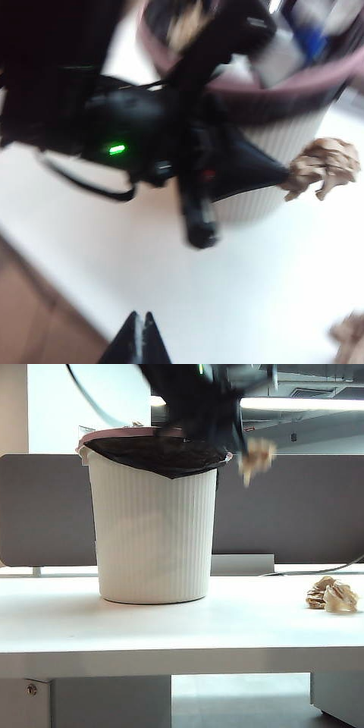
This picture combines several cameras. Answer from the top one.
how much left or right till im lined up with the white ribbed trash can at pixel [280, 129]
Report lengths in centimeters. Right 11.3 cm.
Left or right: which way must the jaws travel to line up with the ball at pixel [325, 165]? Right.
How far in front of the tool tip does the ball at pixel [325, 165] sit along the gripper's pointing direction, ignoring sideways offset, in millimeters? 176 mm.
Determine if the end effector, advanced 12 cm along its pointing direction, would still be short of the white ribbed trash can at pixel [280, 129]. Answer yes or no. Yes.
